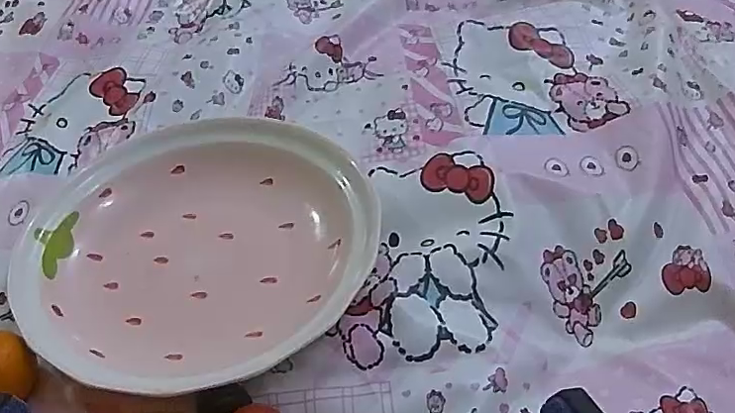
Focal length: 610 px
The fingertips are 4.6 inches off the bed.
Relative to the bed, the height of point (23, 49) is 0.6 inches.
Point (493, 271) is 0.0 inches above the bed.
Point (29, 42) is 0.6 inches above the bed.
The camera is 9.3 inches above the bed.
